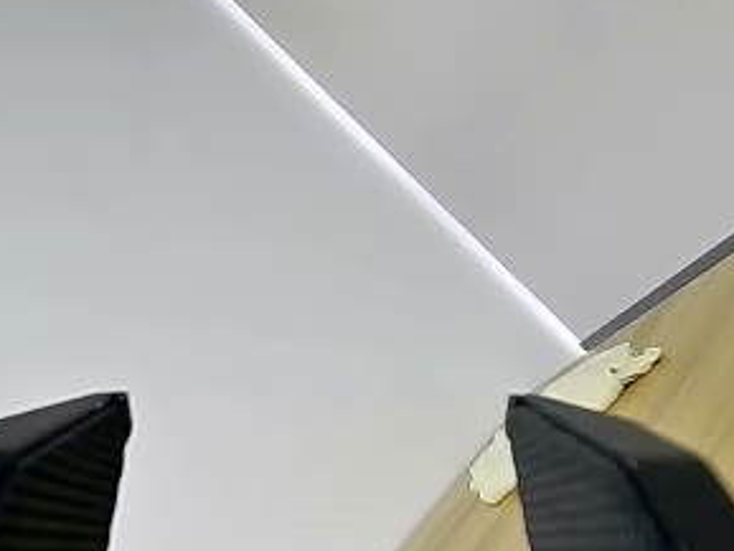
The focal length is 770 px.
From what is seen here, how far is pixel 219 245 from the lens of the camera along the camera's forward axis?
89.3 cm

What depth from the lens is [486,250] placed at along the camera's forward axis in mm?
1088

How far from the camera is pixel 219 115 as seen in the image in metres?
0.99

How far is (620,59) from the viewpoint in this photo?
0.89 meters

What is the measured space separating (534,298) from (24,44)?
733 mm

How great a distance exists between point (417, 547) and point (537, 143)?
0.51 metres

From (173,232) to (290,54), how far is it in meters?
0.35

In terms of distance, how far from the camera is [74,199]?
2.746 ft

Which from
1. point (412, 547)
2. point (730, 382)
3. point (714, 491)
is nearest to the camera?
point (714, 491)

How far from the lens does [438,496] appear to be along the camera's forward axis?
0.87 metres

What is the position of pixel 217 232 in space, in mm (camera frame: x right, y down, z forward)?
(-178, -50, 901)

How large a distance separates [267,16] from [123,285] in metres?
0.46

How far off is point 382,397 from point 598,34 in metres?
0.47

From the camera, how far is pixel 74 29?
948 mm

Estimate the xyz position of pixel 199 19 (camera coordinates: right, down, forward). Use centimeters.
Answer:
(-22.7, -34.4, 104.6)

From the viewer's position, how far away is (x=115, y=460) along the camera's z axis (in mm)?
92

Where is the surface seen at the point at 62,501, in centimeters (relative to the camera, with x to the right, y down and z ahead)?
(-3.1, 2.3, 7.5)

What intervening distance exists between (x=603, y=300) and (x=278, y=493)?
50.9 cm

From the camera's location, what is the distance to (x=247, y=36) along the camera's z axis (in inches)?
42.24

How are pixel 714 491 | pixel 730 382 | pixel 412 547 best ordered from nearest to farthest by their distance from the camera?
pixel 714 491 < pixel 730 382 < pixel 412 547

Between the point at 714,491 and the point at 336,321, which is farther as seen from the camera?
the point at 336,321

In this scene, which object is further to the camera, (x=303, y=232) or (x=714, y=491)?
(x=303, y=232)
